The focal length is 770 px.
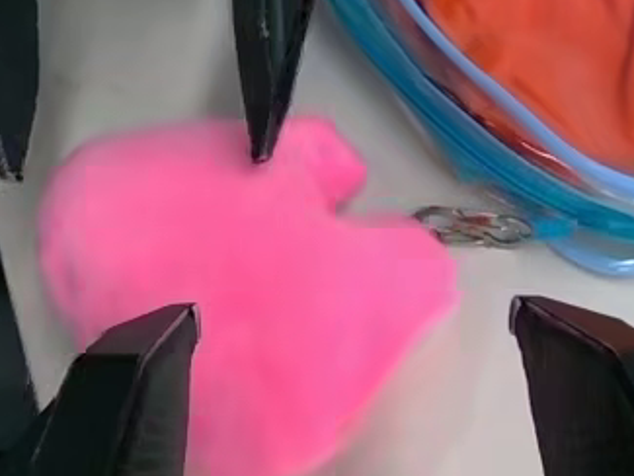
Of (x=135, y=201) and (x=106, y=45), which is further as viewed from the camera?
(x=106, y=45)

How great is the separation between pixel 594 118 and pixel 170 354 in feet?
0.57

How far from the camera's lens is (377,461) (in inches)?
8.01

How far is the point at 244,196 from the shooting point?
0.637 feet

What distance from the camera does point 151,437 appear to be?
0.244 feet

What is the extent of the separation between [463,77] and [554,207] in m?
0.05

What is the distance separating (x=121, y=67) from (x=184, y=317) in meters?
0.17

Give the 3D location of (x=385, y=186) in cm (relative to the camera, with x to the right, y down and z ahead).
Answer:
(2.1, -1.6, 23.3)

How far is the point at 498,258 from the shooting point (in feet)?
0.76

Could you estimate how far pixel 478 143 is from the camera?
21.7 centimetres

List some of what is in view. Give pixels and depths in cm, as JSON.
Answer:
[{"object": "ball", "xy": [229, 301], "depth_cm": 18.6}]

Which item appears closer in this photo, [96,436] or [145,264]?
[96,436]

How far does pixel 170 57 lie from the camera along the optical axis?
252 millimetres

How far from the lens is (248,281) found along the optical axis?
188 millimetres

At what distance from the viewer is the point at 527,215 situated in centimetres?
22.1

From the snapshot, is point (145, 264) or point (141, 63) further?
point (141, 63)

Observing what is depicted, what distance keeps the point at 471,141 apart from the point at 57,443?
17.2cm

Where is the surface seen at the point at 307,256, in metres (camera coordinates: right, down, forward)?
(-0.002, 0.005, 0.194)
